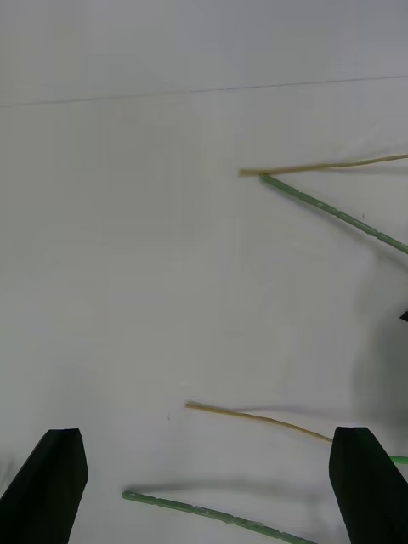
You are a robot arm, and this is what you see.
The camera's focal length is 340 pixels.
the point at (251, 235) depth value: 10.3 inches.
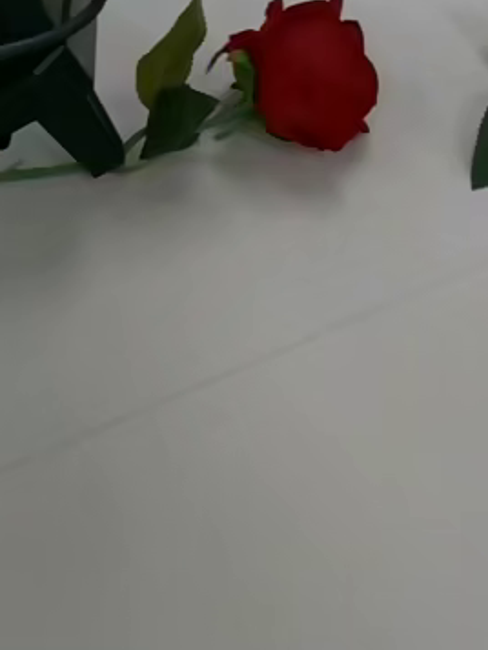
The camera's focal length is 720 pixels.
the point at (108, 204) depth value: 15.4 inches.
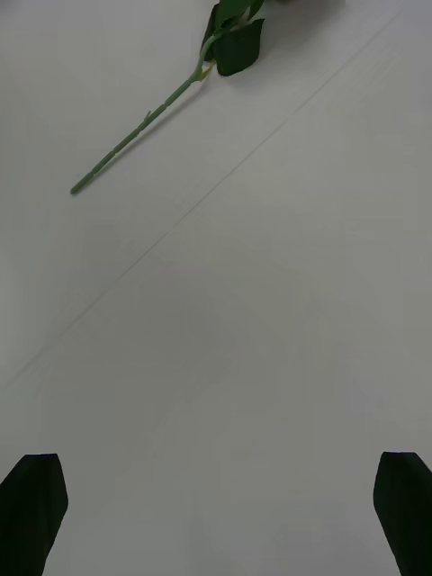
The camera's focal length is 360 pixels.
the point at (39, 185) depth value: 15.0 inches.
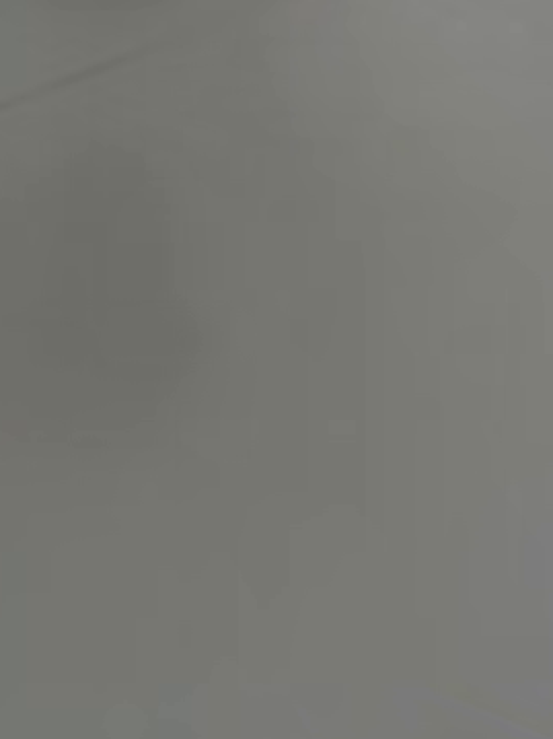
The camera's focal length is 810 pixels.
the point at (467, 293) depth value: 11.3 inches.
